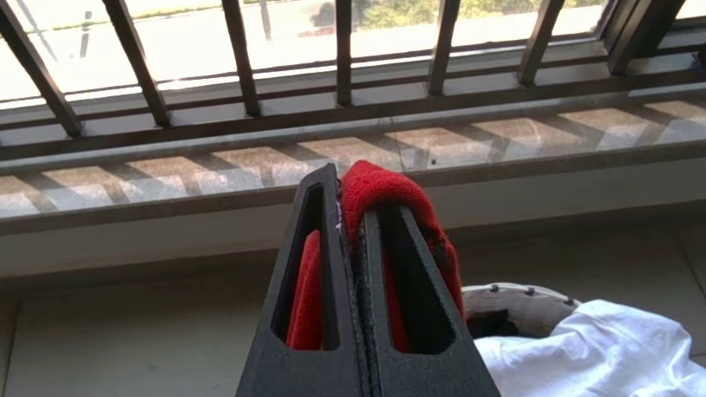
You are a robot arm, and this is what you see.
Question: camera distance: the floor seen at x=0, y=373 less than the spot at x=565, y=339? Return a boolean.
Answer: False

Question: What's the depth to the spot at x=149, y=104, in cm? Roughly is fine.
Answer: 73 cm.

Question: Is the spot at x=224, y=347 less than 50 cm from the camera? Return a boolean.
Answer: False

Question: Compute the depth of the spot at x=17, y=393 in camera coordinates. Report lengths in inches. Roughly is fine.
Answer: 35 in.

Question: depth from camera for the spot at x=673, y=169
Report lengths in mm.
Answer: 902 mm.

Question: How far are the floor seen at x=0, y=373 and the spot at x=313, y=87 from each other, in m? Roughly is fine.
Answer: 0.73 m.

